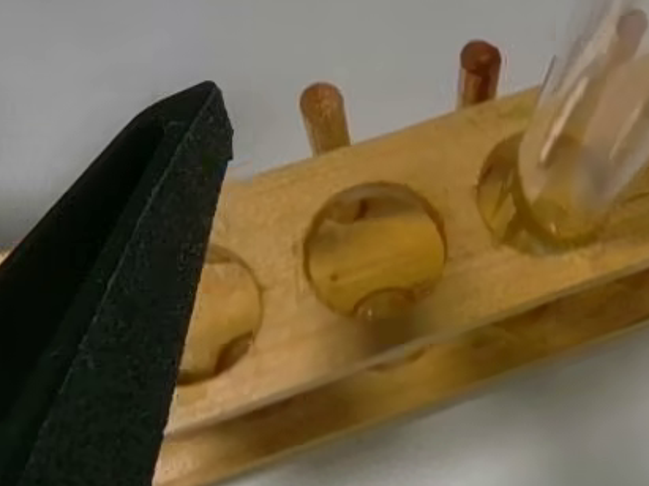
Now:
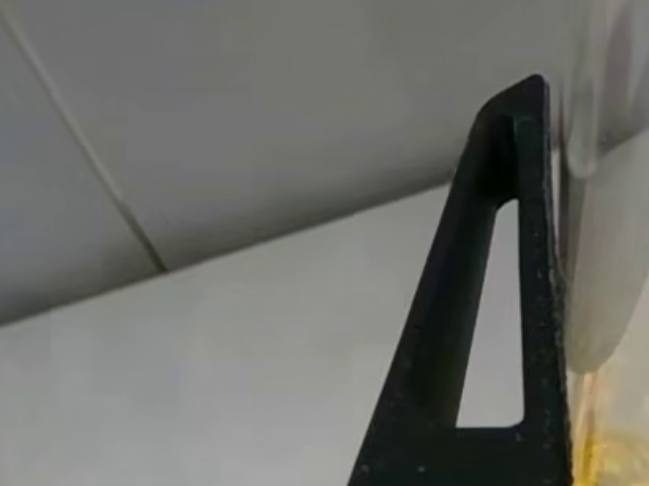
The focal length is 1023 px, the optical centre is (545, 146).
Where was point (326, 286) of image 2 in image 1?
out of view
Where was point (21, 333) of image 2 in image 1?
out of view
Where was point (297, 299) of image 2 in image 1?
out of view
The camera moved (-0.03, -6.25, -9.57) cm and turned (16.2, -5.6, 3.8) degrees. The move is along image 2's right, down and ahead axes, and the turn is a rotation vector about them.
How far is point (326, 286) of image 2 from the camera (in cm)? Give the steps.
Same point in image 1: out of view, so can't triangulate
Estimated depth ≈ 41.0 cm
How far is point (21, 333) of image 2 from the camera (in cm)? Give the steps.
Same point in image 1: out of view, so can't triangulate
Estimated depth ≈ 39.9 cm
